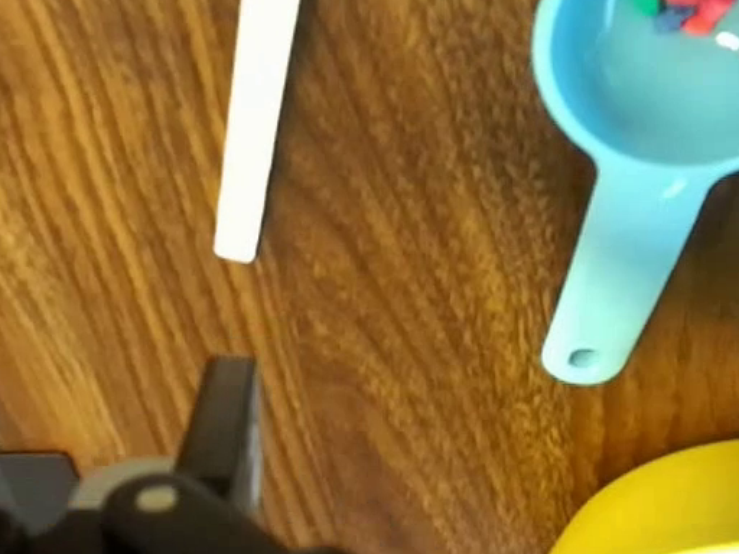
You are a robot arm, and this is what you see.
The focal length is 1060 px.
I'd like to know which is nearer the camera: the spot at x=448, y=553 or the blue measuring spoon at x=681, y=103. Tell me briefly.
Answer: The blue measuring spoon at x=681, y=103, it seems.
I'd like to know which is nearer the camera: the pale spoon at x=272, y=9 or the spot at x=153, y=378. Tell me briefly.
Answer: The pale spoon at x=272, y=9, it seems.
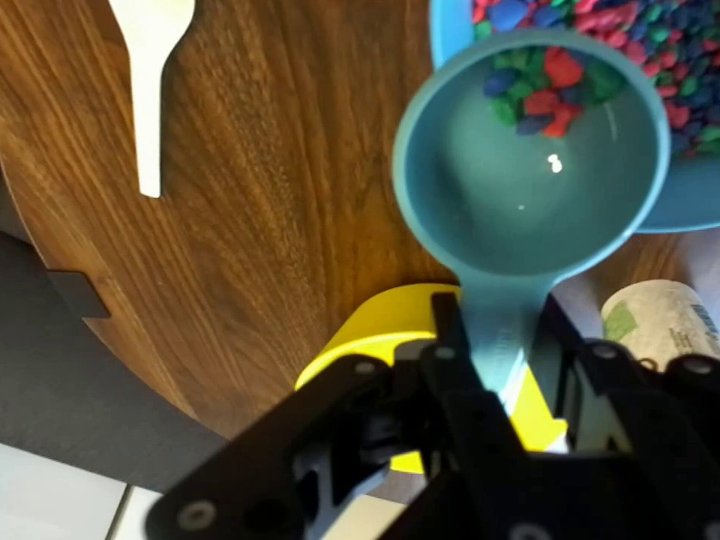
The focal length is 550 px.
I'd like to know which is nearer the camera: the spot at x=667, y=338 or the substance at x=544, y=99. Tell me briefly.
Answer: The substance at x=544, y=99, it seems.
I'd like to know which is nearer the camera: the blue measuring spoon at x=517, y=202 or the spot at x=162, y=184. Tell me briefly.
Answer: The blue measuring spoon at x=517, y=202, it seems.
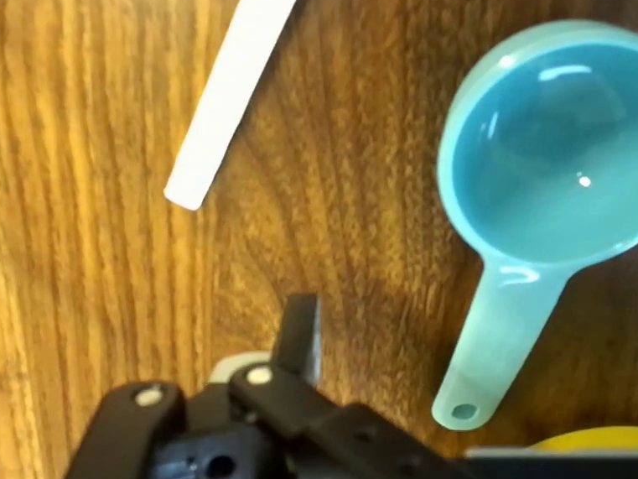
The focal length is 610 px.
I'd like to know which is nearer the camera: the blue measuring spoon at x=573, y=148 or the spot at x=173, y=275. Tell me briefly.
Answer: The blue measuring spoon at x=573, y=148, it seems.
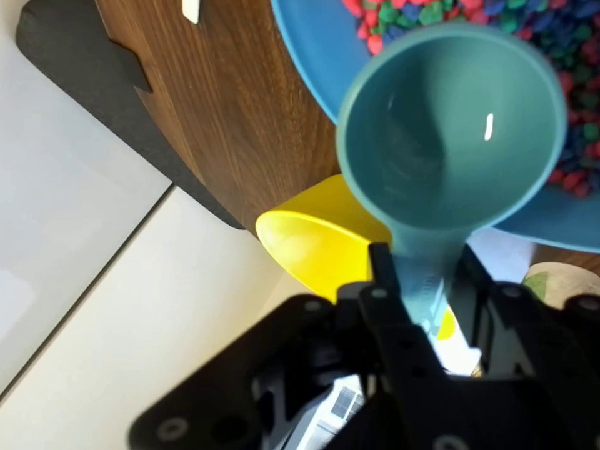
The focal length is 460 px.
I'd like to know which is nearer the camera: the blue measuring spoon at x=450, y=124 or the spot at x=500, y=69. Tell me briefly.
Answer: The spot at x=500, y=69, it seems.
